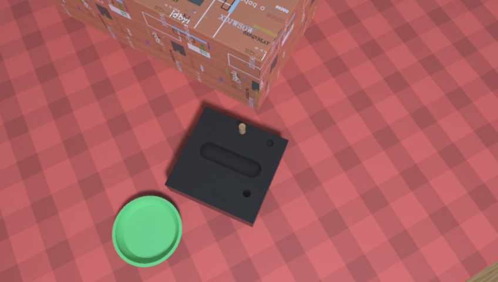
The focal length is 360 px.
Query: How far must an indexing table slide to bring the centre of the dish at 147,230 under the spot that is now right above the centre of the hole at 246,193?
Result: approx. 8cm
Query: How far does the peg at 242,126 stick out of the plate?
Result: approx. 1cm
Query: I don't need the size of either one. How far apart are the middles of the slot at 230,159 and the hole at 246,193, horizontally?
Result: approx. 3cm
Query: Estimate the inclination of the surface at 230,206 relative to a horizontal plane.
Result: approx. 0°
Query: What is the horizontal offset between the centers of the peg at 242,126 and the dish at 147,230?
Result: approx. 11cm
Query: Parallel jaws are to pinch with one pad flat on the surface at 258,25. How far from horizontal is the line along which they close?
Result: approx. 90°
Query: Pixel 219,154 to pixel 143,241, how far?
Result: approx. 9cm
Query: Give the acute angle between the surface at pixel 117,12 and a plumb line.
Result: approx. 0°
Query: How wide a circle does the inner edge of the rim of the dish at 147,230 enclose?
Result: approx. 5cm
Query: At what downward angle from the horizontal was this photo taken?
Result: approx. 71°
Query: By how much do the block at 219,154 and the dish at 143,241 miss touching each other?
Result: approx. 1cm
